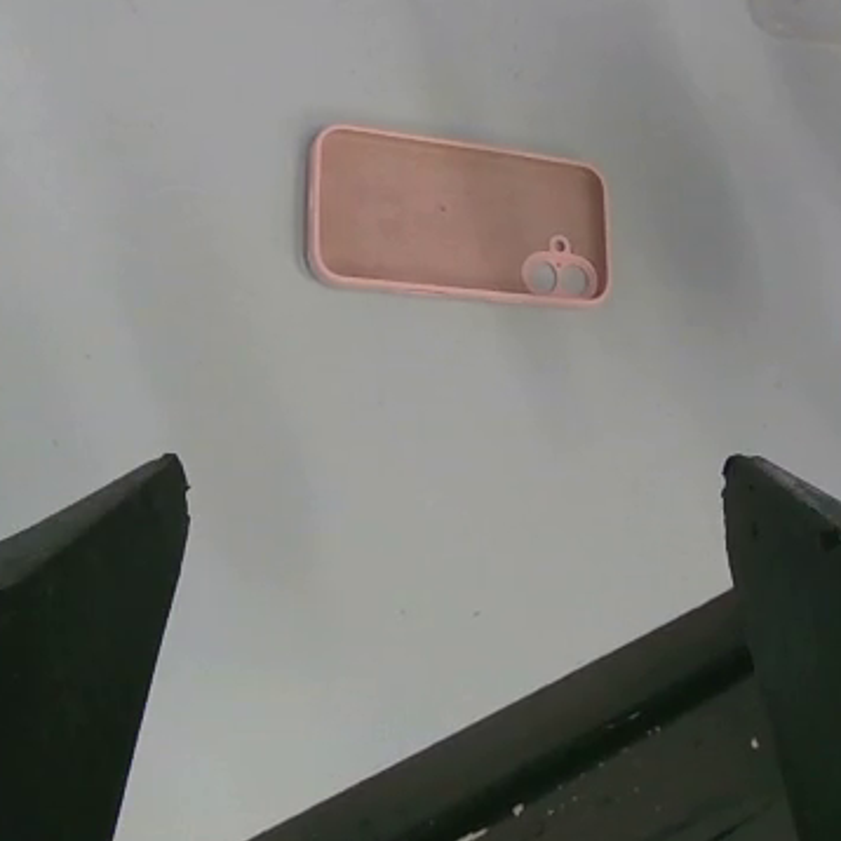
The breadth of the pink phone case is about 7.6 centimeters.
The z-distance from the camera to the pink phone case is 42.7 centimeters.
